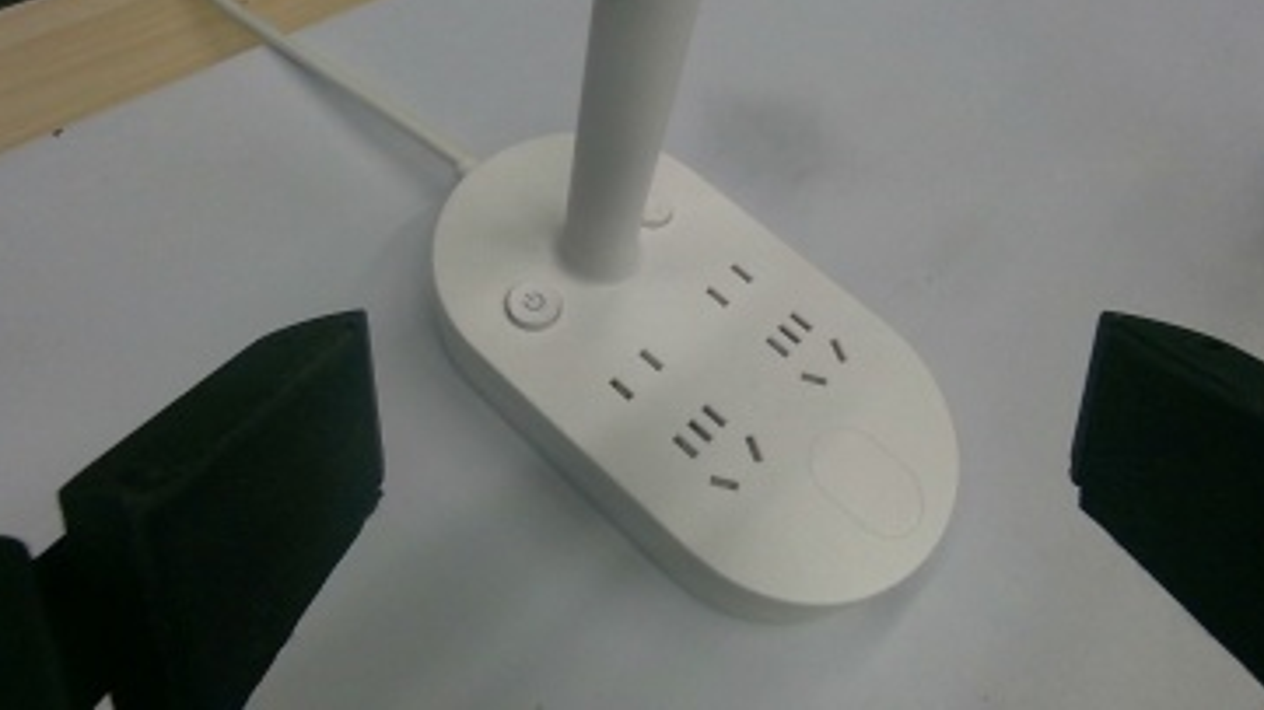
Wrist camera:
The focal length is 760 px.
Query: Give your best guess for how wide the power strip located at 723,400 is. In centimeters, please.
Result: I'd estimate 10.2 cm.
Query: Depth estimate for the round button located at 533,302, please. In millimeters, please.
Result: Estimated at 221 mm.
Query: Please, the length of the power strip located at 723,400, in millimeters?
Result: Best guess, 174 mm.
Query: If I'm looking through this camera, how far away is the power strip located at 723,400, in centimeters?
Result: Around 21.8 cm.
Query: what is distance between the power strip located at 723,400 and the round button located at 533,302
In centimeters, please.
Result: That's roughly 6.2 cm.
